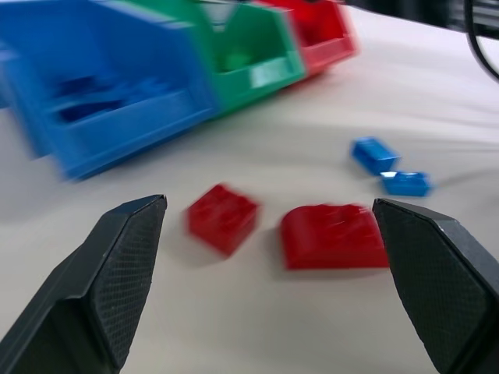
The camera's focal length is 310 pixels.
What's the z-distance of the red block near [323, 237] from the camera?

About 16 centimeters.

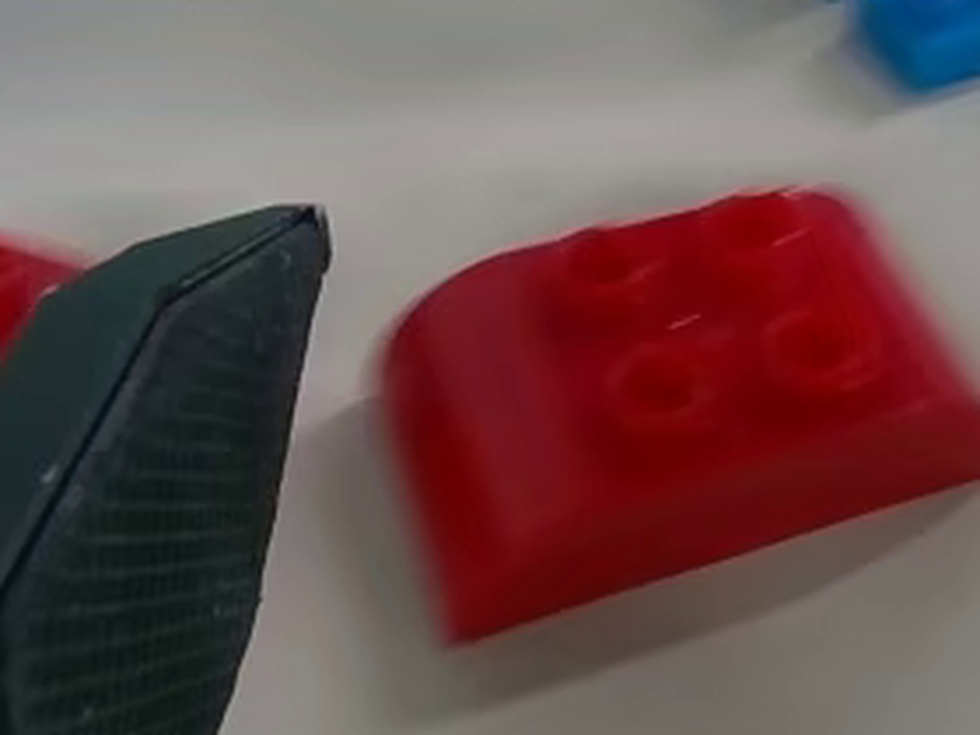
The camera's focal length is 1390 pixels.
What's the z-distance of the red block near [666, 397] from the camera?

About 13 centimeters.

